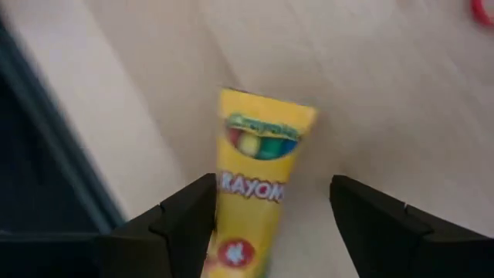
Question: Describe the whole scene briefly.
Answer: A black gripper reaches in from the bottom of the view, with a yellow crayon box by its fingers on a pale surface. A dark object runs along the left side, and part of something red shows at the top right. The picture is somewhat blurry.

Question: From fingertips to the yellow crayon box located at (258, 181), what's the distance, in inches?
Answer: 0.8

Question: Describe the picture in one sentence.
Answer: A yellow crayon box lies on a light surface near the black fingers of a gripper.

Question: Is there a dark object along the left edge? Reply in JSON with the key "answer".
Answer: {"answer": "yes"}

